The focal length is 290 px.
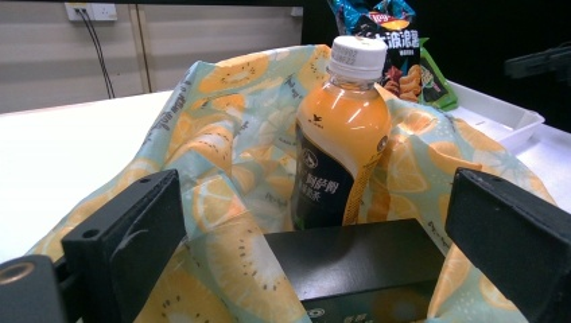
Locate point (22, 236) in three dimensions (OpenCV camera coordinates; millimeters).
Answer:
(-207, 59, 228)

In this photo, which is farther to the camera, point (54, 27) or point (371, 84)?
point (54, 27)

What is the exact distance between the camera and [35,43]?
1110mm

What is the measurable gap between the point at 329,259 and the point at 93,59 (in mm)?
1460

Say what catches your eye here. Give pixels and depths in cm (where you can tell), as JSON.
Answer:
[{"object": "orange drink bottle", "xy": [341, 135], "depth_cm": 16.7}, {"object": "black box", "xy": [350, 268], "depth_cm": 17.3}, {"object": "fruit-print bag", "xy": [229, 135]}]

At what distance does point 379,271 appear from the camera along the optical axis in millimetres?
174

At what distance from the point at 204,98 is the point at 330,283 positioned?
0.14 meters

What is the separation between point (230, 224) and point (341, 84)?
0.340 ft

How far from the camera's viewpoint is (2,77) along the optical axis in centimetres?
109.9

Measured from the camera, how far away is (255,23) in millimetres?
1685

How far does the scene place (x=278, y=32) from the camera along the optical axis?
5.966 ft

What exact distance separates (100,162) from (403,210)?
1.005 ft

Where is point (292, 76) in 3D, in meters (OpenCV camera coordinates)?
(0.006, -0.070, 0.238)

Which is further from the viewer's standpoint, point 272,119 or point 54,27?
point 54,27

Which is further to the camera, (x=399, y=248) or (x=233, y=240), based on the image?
(x=399, y=248)

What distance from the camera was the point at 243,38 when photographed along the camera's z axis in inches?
66.30

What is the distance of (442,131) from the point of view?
169 millimetres

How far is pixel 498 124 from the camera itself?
1.657 ft
